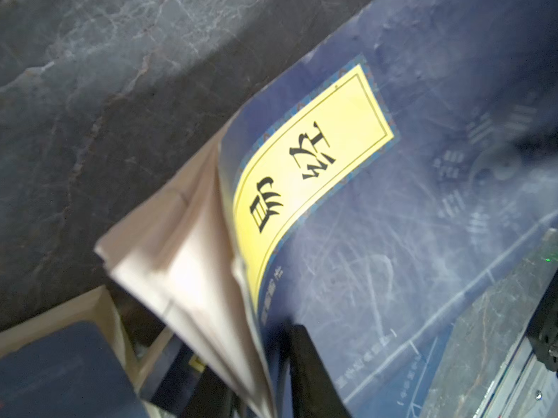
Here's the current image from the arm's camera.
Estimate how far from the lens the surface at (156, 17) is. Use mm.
Close to 97 mm.
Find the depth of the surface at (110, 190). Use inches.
Estimated at 3.7 in.
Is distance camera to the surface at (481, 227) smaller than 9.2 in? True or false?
True
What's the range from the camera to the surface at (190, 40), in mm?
The surface at (190, 40) sits about 103 mm away.
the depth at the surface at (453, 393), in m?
The surface at (453, 393) sits about 0.218 m away.
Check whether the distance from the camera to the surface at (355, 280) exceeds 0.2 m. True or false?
False
